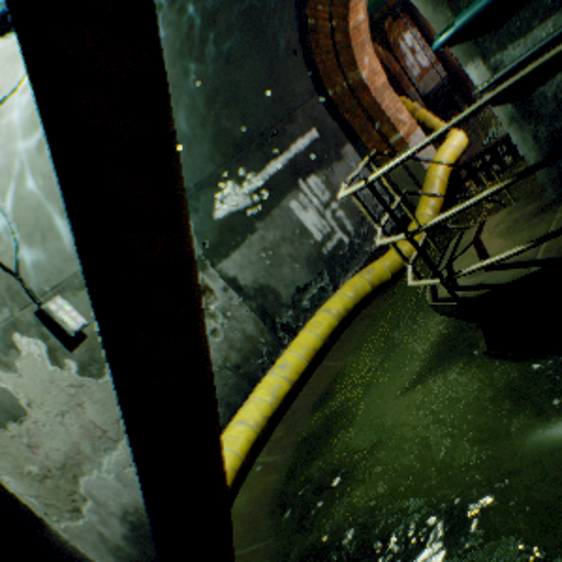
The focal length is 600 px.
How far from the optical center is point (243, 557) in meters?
5.53

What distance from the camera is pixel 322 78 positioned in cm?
1130

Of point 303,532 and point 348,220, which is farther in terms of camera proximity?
point 348,220

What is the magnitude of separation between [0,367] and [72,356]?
0.89 metres

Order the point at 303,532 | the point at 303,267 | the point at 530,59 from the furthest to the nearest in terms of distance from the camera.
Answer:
the point at 303,267, the point at 303,532, the point at 530,59

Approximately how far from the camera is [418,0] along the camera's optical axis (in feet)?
16.3

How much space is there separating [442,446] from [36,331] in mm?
4127

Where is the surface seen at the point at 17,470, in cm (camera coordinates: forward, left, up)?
(499, 198, -150)

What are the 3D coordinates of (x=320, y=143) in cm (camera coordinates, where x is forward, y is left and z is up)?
(1087, -76, 228)

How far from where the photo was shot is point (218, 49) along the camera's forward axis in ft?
29.9

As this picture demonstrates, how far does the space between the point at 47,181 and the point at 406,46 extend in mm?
29991

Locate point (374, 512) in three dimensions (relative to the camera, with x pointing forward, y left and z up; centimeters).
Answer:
(507, -82, -206)

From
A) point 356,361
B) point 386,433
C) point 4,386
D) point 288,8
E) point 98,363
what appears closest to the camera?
point 4,386

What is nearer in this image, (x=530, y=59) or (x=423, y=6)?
(x=530, y=59)

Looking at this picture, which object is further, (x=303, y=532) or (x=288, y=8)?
(x=288, y=8)

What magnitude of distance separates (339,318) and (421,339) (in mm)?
1651

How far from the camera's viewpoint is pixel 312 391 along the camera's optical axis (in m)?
8.09

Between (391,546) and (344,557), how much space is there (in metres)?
0.51

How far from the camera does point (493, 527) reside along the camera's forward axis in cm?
377

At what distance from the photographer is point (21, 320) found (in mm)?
6444

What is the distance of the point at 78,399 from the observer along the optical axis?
21.0ft

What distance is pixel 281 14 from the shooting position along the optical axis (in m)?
10.1

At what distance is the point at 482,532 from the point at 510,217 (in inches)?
124
